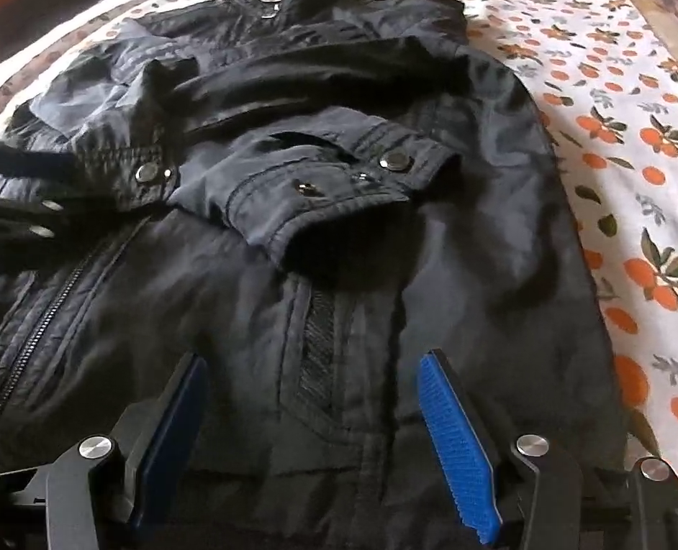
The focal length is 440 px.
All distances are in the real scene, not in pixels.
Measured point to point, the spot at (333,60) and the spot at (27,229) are 25.1 cm apart.
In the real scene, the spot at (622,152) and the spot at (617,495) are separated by 31.7 cm, point to point.
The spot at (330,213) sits 19.0 cm from the camera.
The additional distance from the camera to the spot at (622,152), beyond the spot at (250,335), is 11.0 cm.
